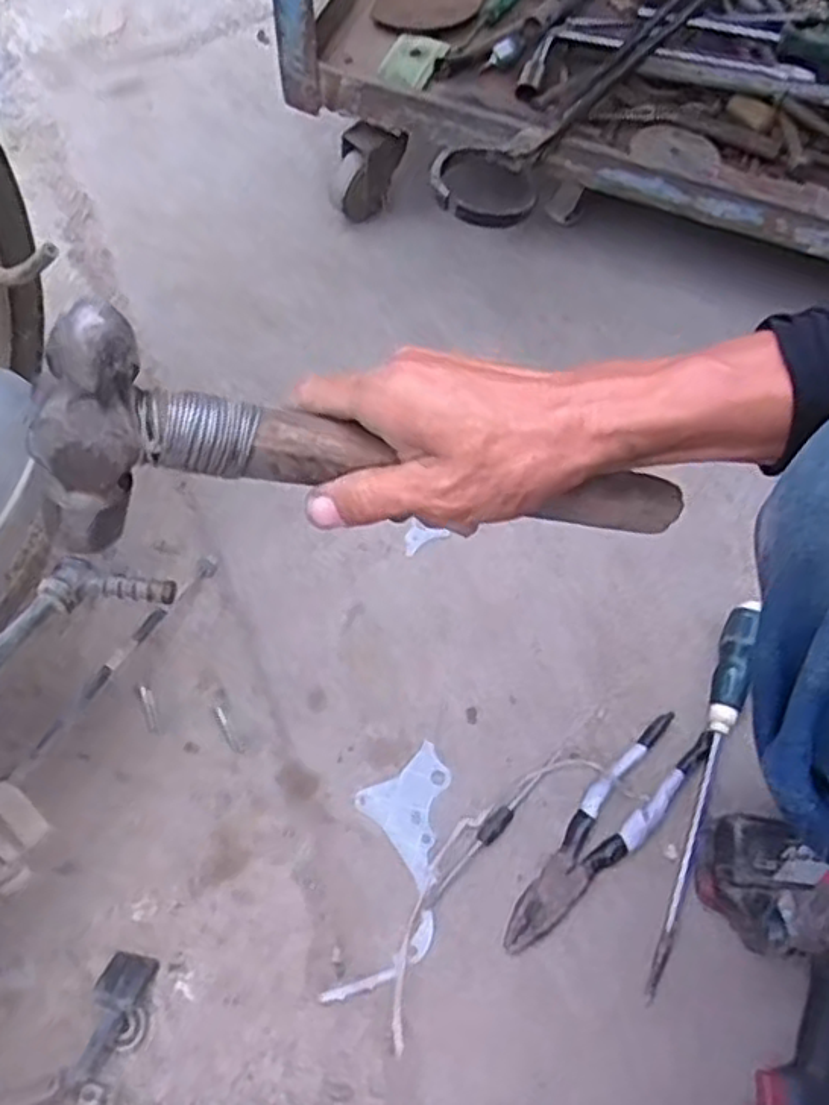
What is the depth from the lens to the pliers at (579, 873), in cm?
62.4
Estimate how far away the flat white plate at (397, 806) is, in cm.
63.3
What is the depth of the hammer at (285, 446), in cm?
40.2
